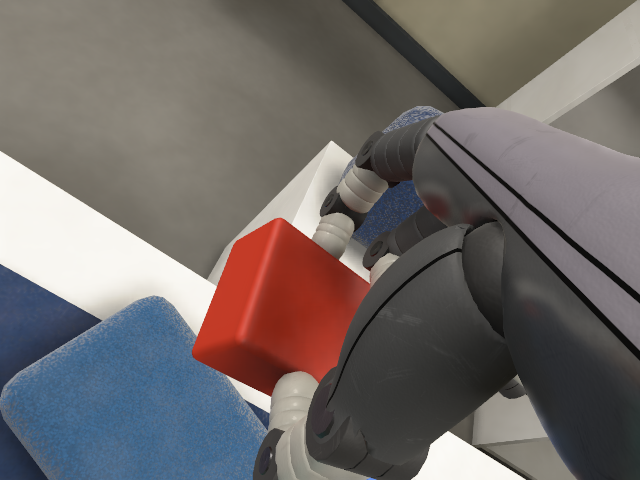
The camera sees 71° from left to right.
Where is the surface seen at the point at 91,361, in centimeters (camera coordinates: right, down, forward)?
(-18.9, 10.0, 37.4)

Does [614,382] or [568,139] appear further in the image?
[568,139]

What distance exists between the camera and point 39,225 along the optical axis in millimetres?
447

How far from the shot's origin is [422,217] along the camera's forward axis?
5.78 inches

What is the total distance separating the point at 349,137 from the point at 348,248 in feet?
4.032

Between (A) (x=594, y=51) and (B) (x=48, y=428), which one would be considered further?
(A) (x=594, y=51)

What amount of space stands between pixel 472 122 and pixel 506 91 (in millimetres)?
2876

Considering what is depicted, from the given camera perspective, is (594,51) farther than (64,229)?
Yes

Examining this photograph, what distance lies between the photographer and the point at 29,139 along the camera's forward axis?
1208 millimetres

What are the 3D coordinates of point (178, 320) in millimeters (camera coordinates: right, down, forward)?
(-135, 77, 432)

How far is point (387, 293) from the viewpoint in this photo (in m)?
0.083

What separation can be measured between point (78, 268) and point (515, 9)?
2555 mm

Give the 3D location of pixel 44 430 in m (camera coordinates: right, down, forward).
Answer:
(-0.207, 0.143, 0.339)

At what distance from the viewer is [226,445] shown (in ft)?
1.330

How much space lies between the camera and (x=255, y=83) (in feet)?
5.939

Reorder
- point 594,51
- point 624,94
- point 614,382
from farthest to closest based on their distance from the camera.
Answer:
point 624,94, point 594,51, point 614,382

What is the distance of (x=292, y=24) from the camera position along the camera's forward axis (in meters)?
2.133

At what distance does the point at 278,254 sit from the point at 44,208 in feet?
1.328

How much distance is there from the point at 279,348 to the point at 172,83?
162.1 centimetres

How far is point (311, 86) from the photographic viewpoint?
2011 millimetres

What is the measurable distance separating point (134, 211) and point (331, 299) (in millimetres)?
1251

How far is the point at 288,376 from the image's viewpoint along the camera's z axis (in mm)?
139

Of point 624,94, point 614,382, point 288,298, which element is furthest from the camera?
point 624,94
